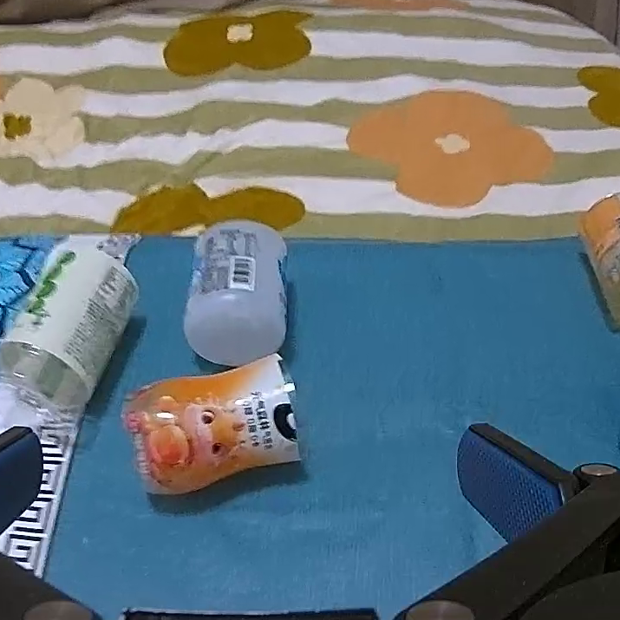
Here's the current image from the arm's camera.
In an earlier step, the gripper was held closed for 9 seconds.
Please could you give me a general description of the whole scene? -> Several plastic bottle-like containers lie near the middle and edges of the view, some with printed labels. Behind them is a striped fabric with large flowers, and the dark arms of a gripper with blue pads reach in from the bottom corners.
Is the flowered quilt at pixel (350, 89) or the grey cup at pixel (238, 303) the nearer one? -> The grey cup.
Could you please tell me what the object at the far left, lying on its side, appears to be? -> It appears to be a clear plastic bottle or cup with a pale label and green lettering.
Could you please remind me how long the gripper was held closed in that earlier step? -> The gripper was held closed for 9 seconds.
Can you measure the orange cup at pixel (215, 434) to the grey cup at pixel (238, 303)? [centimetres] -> 8.5cm.
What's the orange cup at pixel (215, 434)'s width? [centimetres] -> 5.5cm.
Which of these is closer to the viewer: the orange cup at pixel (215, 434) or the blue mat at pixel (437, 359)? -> The orange cup.
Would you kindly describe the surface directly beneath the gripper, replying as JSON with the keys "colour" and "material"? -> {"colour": "teal blue", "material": "cloth"}
